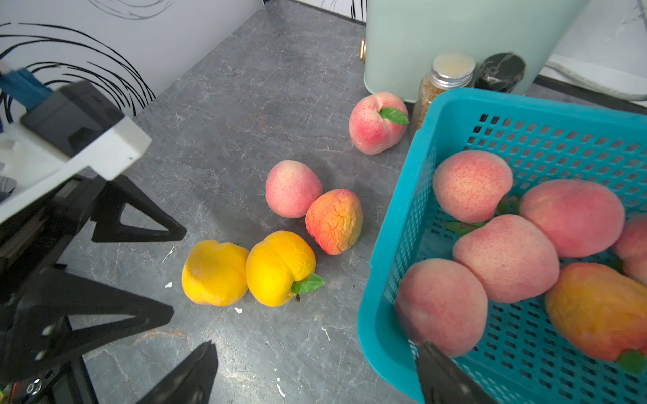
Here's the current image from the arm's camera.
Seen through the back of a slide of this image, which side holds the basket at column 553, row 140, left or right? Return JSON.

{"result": "left"}

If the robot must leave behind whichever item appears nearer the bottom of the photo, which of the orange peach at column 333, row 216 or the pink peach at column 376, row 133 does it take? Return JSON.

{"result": "the pink peach"}

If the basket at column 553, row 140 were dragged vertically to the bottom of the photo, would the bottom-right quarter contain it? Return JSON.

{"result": "yes"}

